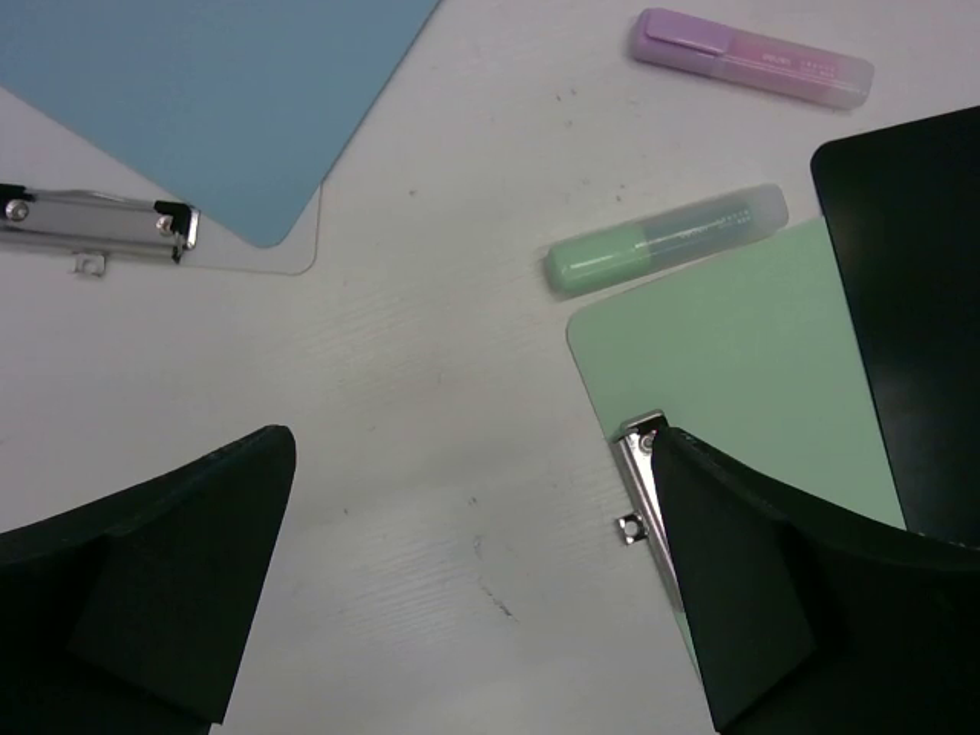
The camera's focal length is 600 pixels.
Q1. How much jaw opening does the green highlighter at (604, 259) require in millimeters?
A1. The green highlighter at (604, 259) is approximately 25 mm in width.

Q2. wondering how long the green highlighter at (604, 259) is
[millimeters]
A2. At its longest, the green highlighter at (604, 259) measures roughly 123 mm.

Q3. How long is the purple highlighter at (692, 45) in millimeters?
A3. Measured along its longest side, the purple highlighter at (692, 45) is about 118 mm.

